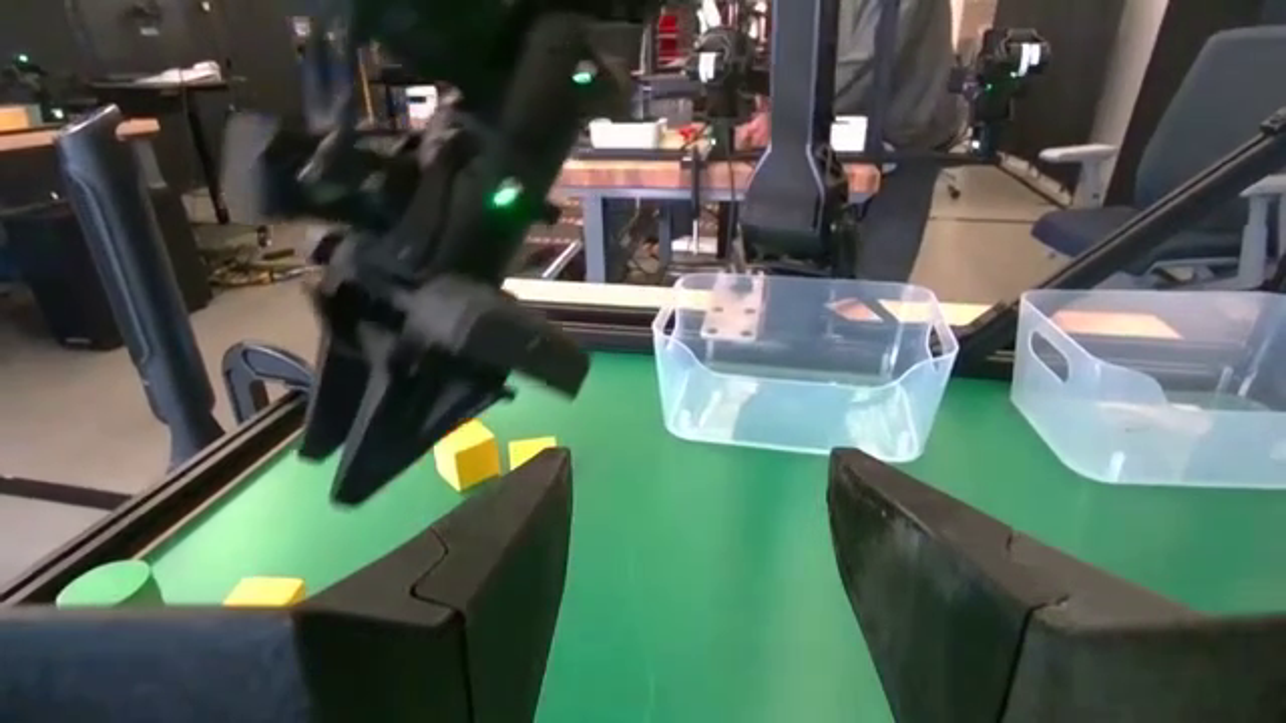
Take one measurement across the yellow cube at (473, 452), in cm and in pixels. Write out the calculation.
Real span ≈ 4.0 cm
Edge pixels: (438, 470), (494, 442)
Span in the image = sqrt((494 - 438)^2 + (470 - 442)^2) = 63 px
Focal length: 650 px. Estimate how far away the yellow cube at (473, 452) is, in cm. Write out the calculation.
Depth = focal length * real span / span in the image = 650 * 4.0 / 63 = 41.3 cm
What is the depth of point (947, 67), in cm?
153.3
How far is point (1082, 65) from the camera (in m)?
3.385
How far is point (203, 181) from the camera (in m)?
3.668
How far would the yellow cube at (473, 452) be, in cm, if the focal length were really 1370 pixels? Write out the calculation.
Depth = focal length * real span / span in the image = 1370 * 4.0 / 63 = 87.0 cm
